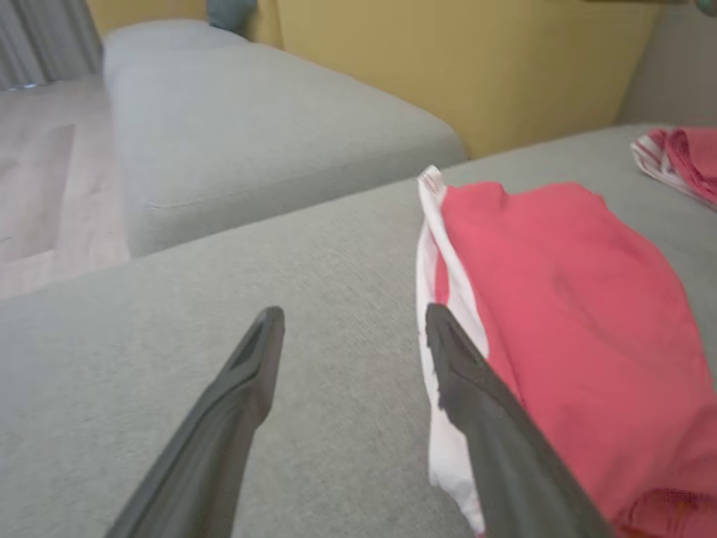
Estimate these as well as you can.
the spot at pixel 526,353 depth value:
16.1 centimeters.
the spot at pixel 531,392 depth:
14.4 centimeters.
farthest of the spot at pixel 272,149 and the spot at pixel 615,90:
The spot at pixel 615,90.
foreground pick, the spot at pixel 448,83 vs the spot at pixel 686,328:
The spot at pixel 686,328.
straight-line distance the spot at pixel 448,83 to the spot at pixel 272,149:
37.4 centimeters.
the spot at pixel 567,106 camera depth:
62.5 centimeters.
